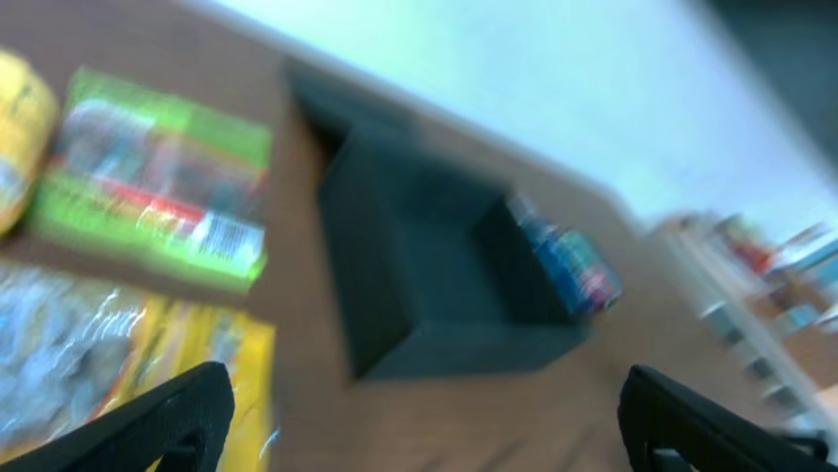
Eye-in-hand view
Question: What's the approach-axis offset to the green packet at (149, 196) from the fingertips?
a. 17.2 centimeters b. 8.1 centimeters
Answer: a

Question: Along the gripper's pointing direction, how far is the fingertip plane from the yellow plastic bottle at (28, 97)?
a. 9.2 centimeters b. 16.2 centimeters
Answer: b

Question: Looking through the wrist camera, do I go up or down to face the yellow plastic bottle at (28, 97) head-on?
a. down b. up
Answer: b

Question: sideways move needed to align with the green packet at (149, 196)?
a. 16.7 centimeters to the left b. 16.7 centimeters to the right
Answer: a

